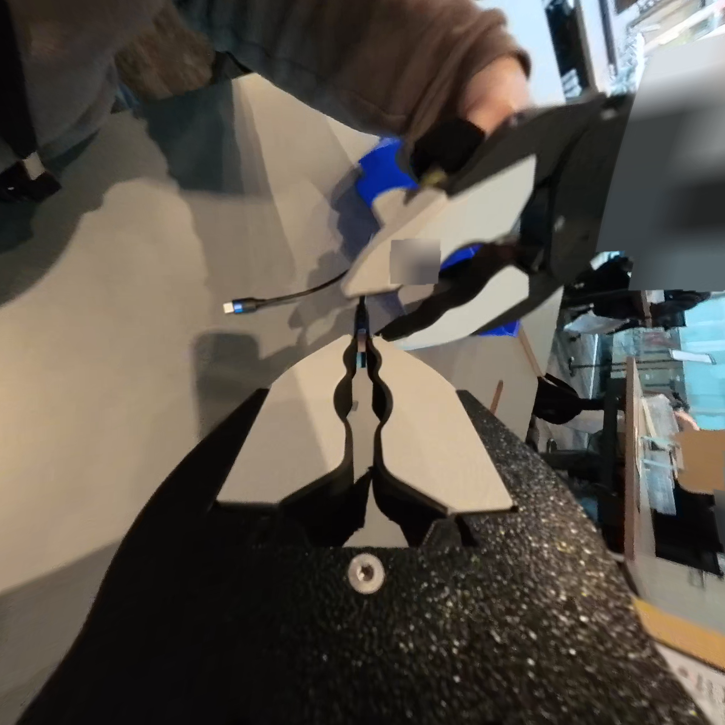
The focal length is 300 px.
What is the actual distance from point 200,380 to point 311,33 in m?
0.240

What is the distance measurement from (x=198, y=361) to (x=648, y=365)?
18.934 ft

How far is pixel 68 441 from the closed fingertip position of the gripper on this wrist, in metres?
0.194

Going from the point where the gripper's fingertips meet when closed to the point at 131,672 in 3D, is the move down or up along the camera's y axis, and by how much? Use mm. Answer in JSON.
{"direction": "down", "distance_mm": 50}

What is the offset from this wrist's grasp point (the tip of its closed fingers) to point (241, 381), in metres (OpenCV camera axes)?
(-0.104, 0.026, 0.117)

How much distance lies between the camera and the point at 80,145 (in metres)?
0.201

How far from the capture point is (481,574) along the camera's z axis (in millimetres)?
50

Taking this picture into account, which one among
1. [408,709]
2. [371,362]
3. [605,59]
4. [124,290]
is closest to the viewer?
[408,709]

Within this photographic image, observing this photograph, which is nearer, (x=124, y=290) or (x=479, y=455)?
(x=479, y=455)

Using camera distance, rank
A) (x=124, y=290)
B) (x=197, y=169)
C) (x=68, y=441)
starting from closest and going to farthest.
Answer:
(x=68, y=441) → (x=124, y=290) → (x=197, y=169)

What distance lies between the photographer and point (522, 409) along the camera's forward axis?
688 millimetres

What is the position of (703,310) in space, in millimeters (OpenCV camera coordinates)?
(4717, -724, 4210)

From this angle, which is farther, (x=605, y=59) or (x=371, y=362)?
(x=605, y=59)

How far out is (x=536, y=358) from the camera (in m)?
0.749

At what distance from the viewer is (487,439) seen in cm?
7.9

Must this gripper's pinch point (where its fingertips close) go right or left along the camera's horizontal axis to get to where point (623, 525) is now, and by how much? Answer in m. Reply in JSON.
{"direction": "right", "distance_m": 1.175}

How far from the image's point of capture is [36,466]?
17.6 cm

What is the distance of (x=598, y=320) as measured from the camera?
297.7 cm

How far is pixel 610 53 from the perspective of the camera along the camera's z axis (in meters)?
2.533

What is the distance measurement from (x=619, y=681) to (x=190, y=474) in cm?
8.0

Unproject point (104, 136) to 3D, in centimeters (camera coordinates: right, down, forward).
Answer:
(-17.8, -15.6, 21.0)

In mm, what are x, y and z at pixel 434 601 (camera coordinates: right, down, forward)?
(11, 37, 47)

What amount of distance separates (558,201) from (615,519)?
182.1 centimetres

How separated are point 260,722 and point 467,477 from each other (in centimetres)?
5.2

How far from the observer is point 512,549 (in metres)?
0.057

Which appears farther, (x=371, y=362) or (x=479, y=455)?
(x=371, y=362)

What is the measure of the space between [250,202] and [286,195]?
4.3cm
